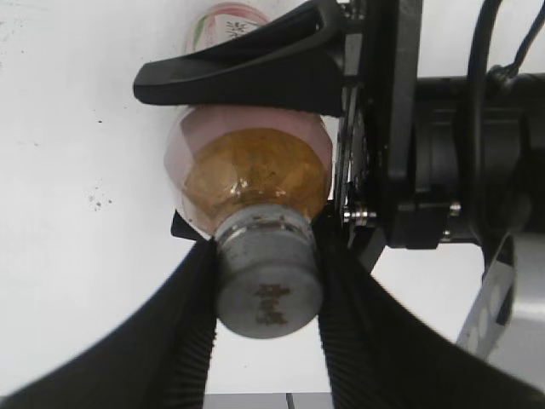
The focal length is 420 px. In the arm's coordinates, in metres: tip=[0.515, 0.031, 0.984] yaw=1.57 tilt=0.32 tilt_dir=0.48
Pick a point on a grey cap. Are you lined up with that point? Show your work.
Grey cap: pixel (269, 287)
Going straight down, the gripper lands at: (270, 276)
Gap right in the image ≈ -0.003 m
Gap up in the image ≈ 0.013 m, after correcting for the viewing angle (in raw pixels, the point is below the landing spot)
Image right, in the arm's axes = (cos(yaw), sin(yaw)) = (cos(1.57), sin(1.57)) = (0.001, 1.000)
Image up, in the arm's axes = (-sin(yaw), cos(yaw)) = (-1.000, 0.001)
Move = gap right × image right + gap up × image up = -0.003 × (0.001, 1.000) + 0.013 × (-1.000, 0.001) = (-0.013, -0.003) m
Goal = tip + move = (0.515, 0.031) + (-0.013, -0.003) = (0.502, 0.028) m
Length of the move = √((-0.013)² + (-0.003)²) = 0.013 m
Lined up (within 0.02 m)? 0.013 < 0.02, so yes
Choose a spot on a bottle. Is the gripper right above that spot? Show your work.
Bottle: pixel (249, 168)
Going straight down, the gripper lands at: (270, 276)
Gap right in the image ≈ -0.003 m
Gap up in the image ≈ 0.018 m
Image right, in the arm's axes = (cos(yaw), sin(yaw)) = (cos(1.57), sin(1.57)) = (0.001, 1.000)
Image up, in the arm's axes = (-sin(yaw), cos(yaw)) = (-1.000, 0.001)
Move = gap right × image right + gap up × image up = -0.003 × (0.001, 1.000) + 0.018 × (-1.000, 0.001) = (-0.018, -0.003) m
Goal = tip + move = (0.515, 0.031) + (-0.018, -0.003) = (0.497, 0.028) m
Length of the move = √((-0.018)² + (-0.003)²) = 0.018 m
Lined up (within 0.02 m)? 0.018 < 0.02, so yes
